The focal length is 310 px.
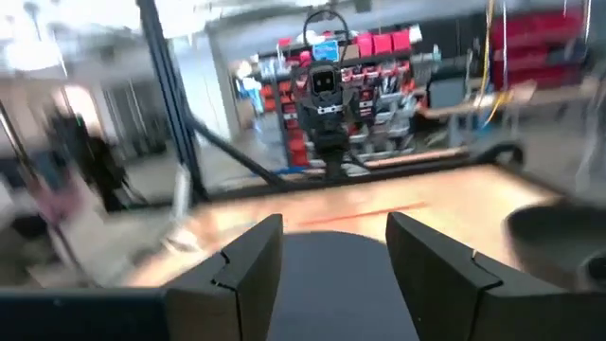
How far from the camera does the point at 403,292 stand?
0.092 metres

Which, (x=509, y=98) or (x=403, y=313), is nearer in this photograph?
(x=403, y=313)

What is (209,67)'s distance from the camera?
15.965 feet

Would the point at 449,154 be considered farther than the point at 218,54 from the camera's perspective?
No

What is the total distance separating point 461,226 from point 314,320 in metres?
0.283

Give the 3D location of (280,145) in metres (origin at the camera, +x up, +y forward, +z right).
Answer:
(0.259, 2.893, -0.215)

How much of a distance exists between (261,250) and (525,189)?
0.639m

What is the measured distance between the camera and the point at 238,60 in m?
4.823

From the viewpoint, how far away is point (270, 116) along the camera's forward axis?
2869 millimetres

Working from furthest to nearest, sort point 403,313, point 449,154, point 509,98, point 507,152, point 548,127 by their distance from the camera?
point 548,127
point 509,98
point 449,154
point 507,152
point 403,313

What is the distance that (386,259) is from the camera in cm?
42.8

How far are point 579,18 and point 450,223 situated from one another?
4823mm

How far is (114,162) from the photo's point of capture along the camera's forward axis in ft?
2.650

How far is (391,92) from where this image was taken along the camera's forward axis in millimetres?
2219

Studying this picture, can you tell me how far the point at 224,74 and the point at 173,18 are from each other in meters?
1.119

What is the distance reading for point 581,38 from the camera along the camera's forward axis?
367.3cm

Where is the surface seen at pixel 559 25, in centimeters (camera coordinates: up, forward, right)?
(180.6, 371.2, 312.1)
